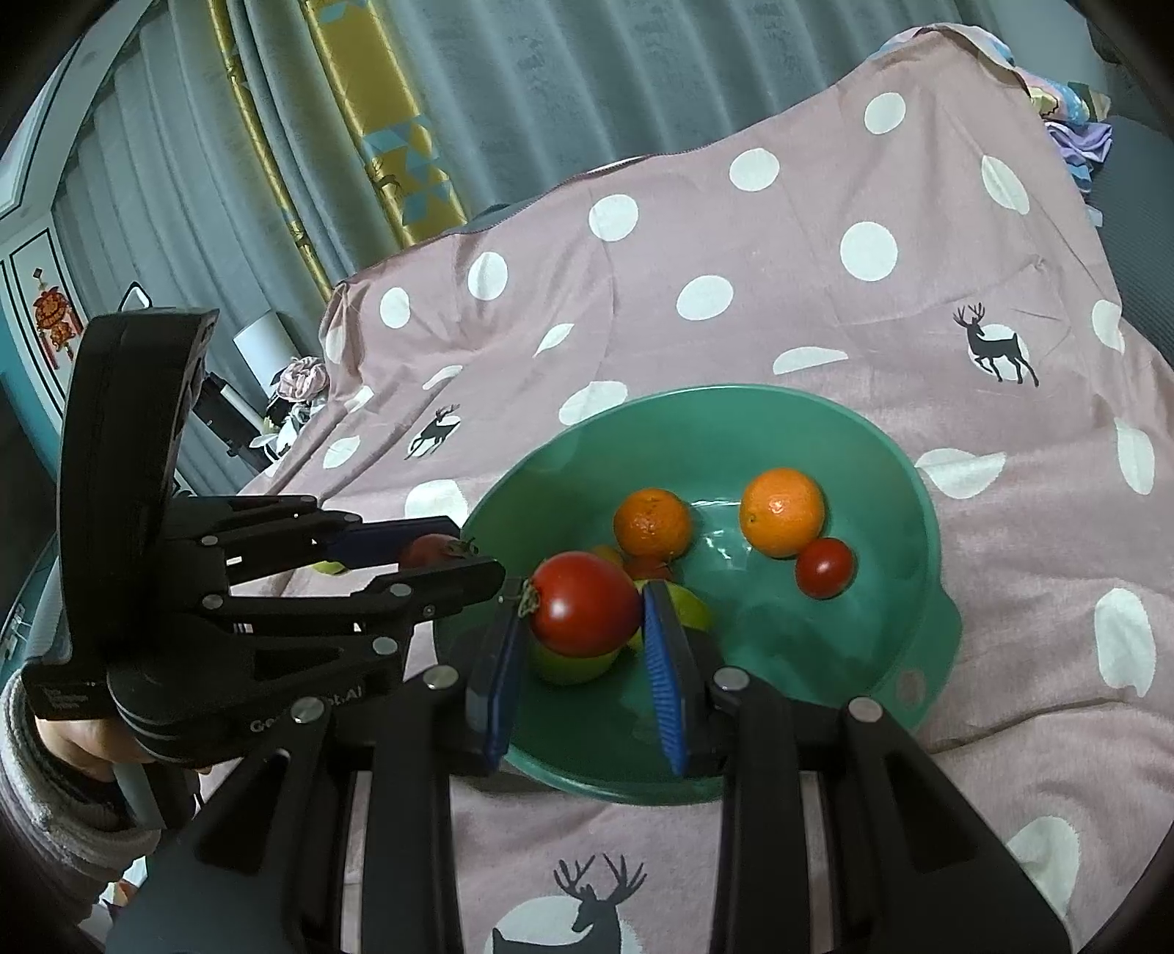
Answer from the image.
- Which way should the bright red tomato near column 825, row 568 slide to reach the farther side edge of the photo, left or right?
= left
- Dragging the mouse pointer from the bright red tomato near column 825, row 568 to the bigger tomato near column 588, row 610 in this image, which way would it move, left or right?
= left
